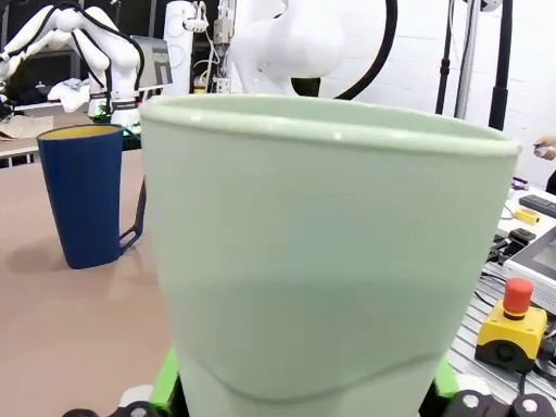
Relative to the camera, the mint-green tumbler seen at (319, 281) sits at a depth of 61 millimetres.
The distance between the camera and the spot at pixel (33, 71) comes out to 3477 millimetres.
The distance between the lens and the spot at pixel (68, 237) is 306 millimetres.
